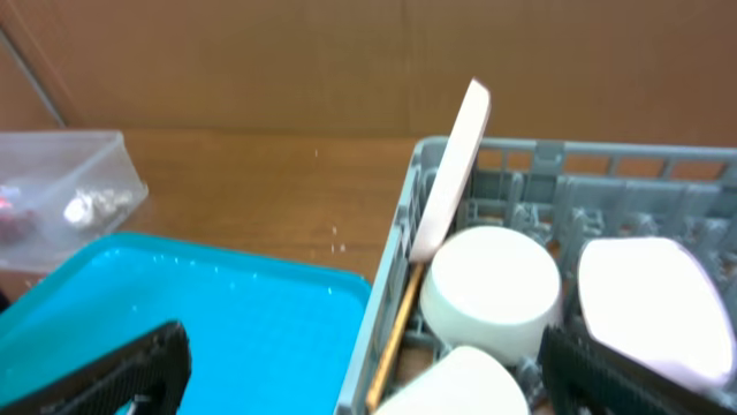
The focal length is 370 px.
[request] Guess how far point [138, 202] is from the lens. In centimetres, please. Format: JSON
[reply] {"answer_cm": 58.9}
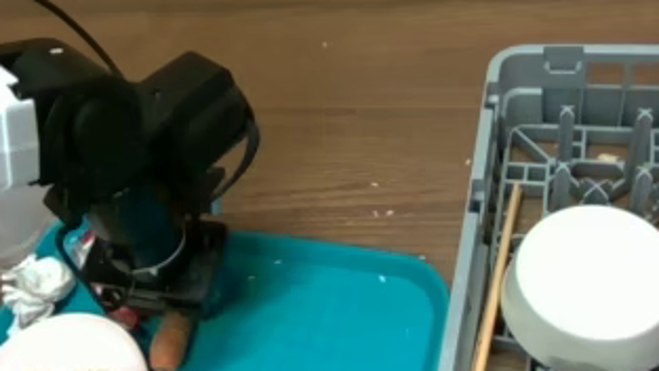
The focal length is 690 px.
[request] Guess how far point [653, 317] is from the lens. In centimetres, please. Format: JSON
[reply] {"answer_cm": 41.9}
